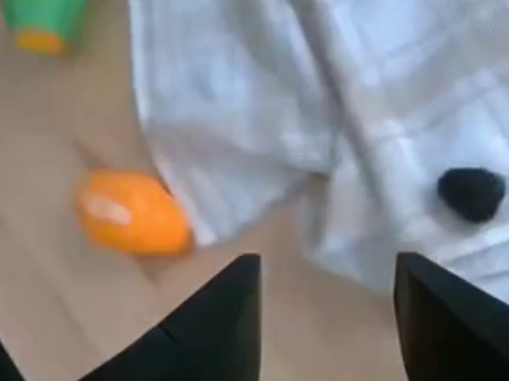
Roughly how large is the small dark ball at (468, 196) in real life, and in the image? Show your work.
True size ≈ 2.5 cm
Edge pixels: (440, 196), (502, 196)
Size in the image = 502 − 440 = 62 px
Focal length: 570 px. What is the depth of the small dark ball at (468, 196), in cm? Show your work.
Distance = focal length × true size / size in the image = 570 × 2.5 / 62 = 23.0 cm
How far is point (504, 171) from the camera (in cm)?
24.8
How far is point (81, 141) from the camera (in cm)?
35.0
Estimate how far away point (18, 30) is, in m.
0.33
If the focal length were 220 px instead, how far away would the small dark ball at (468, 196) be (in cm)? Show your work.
Distance = focal length × true size / size in the image = 220 × 2.5 / 62 = 8.9 cm
